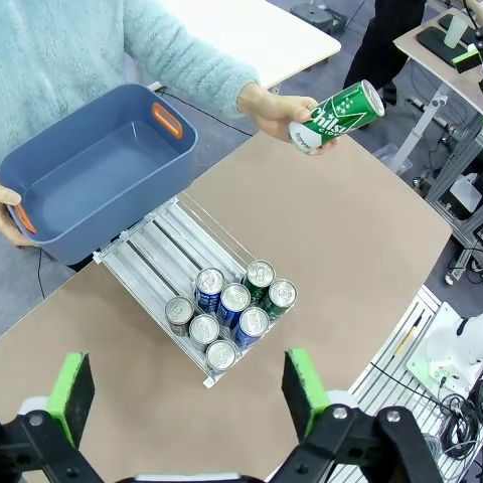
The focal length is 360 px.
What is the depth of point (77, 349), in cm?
71.3
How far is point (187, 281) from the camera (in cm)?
77.4
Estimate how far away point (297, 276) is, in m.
0.783
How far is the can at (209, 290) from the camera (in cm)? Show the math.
Real size ~ 4.6 cm
Edges: (195, 290), (221, 290)
Apparent size = 221 - 195 = 26 px
Distance = focal length * real size / apparent size = 360 * 4.6 / 26 = 63.7 cm
